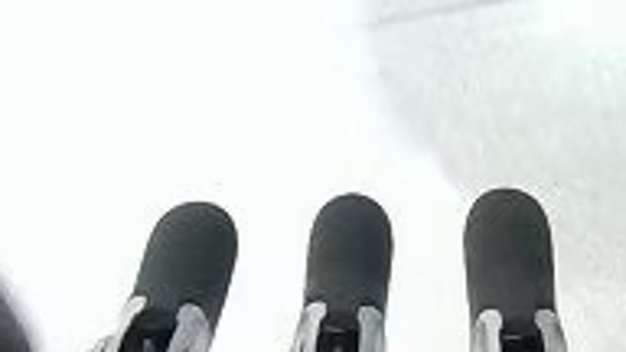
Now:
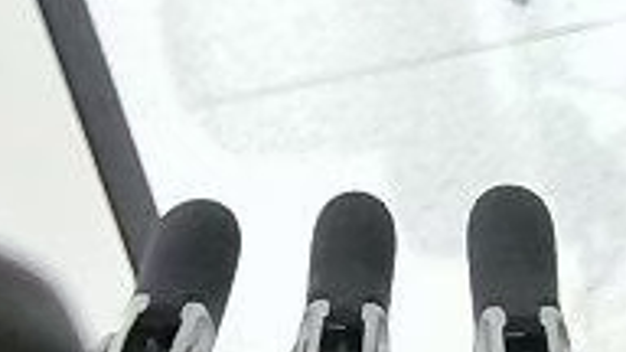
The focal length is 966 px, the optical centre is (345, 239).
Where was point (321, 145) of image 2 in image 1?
[97, 116]
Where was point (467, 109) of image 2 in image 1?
[231, 80]
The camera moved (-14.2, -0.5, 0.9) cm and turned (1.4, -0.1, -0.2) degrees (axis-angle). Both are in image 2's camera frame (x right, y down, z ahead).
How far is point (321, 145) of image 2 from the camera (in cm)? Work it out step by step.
Same point in image 1: (97, 116)
Lens distortion: small
With the camera's turn undone = (97, 116) rotated by (-1.4, 0.1, 0.2) degrees = (100, 139)
Disparity in x = 100 − 321 = -221 px
Pixels from centre = 100 − 345 = -245 px
Depth = (focal length × move right − pixels from centre × move ahead) / disparity = (966 × (-14.2) − (-245) × 0.9) / (-221) = (-13717.2 − (-220.5)) / (-221) = -13496.7 / (-221) = 61.1 cm
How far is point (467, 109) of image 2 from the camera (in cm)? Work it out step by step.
Same point in image 1: (231, 80)
Lens distortion: small
With the camera's turn undone = (231, 80) rotated by (-1.4, 0.1, 0.2) degrees = (234, 104)
Disparity in x = 234 − 467 = -233 px
Pixels from centre = 234 − 345 = -111 px
Depth = (focal length × move right − pixels from centre × move ahead) / disparity = (966 × (-14.2) − (-111) × 0.9) / (-233) = (-13717.2 − (-99.9)) / (-233) = -13617.3 / (-233) = 58.4 cm
